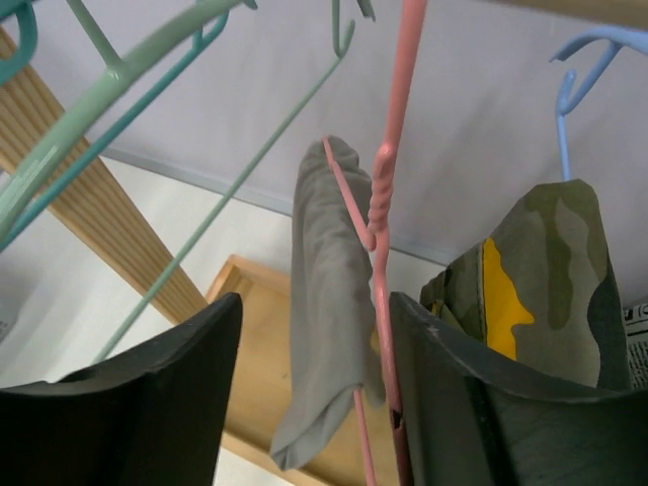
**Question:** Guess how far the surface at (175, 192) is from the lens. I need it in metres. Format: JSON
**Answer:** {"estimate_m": 0.731}

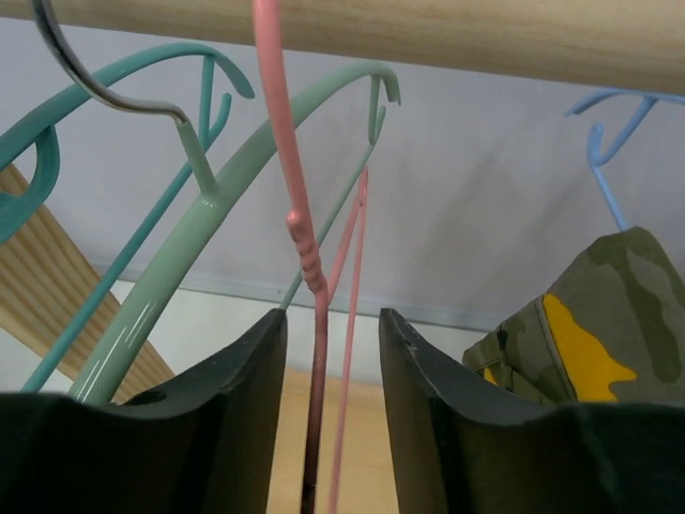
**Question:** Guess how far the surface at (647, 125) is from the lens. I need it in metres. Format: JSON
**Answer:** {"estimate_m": 0.371}

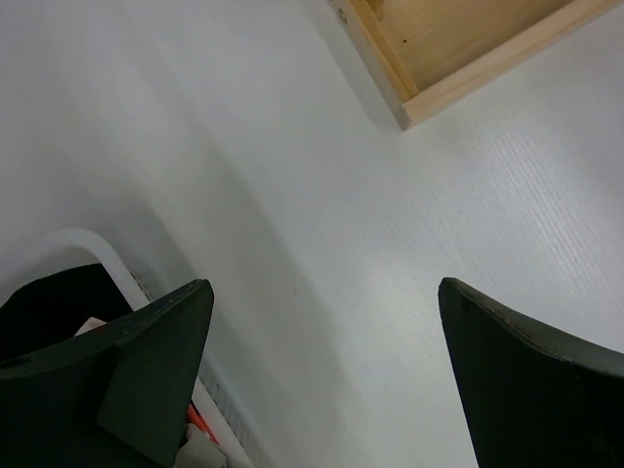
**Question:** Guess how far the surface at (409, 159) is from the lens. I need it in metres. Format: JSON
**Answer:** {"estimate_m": 0.364}

